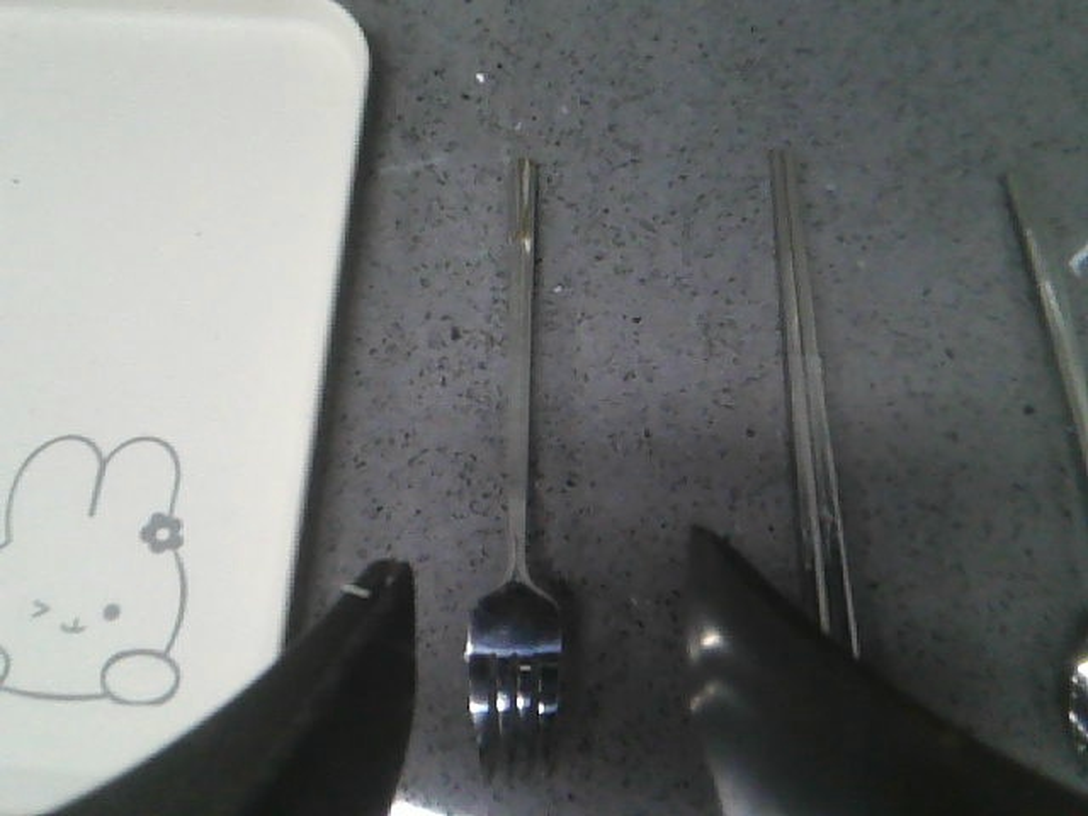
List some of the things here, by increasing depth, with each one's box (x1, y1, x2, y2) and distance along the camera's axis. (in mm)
- silver metal fork: [466, 158, 563, 777]; 220 mm
- silver metal spoon: [1006, 160, 1088, 751]; 271 mm
- white plastic case: [0, 0, 369, 814]; 274 mm

